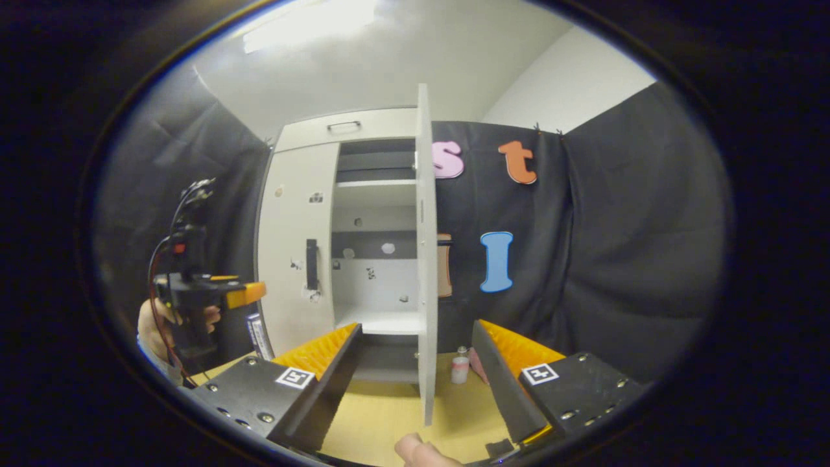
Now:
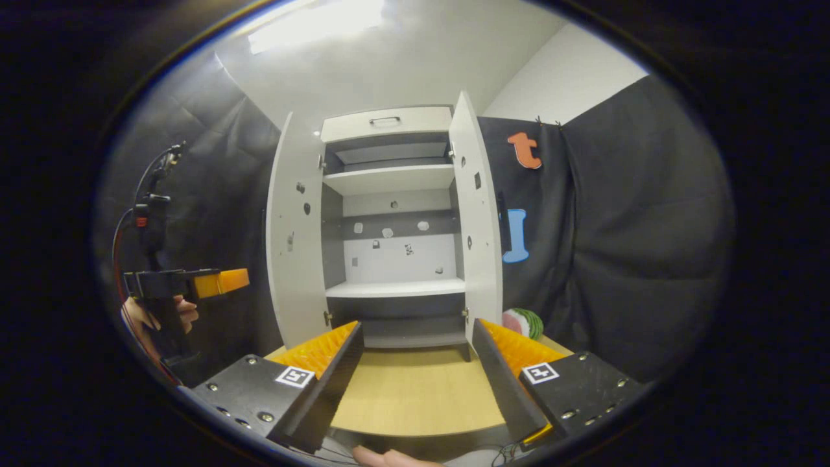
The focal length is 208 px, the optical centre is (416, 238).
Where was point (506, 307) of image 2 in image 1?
hidden
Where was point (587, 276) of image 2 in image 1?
[577, 309]
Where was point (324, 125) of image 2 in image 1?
[282, 132]
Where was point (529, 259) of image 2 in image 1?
[512, 288]
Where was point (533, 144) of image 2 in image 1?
[528, 155]
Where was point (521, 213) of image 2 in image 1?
[507, 236]
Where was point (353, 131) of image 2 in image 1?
[310, 139]
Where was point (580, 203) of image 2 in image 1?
[577, 226]
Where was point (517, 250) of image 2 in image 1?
[497, 278]
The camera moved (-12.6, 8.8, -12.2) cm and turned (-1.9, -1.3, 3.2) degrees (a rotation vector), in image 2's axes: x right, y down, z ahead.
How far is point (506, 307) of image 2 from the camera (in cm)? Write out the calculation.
Same point in image 1: hidden, so can't triangulate
Estimated depth ≈ 101.5 cm
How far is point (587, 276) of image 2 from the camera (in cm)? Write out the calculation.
Same point in image 1: (577, 309)
Lens distortion: too large to triangulate
Estimated depth ≈ 86.1 cm
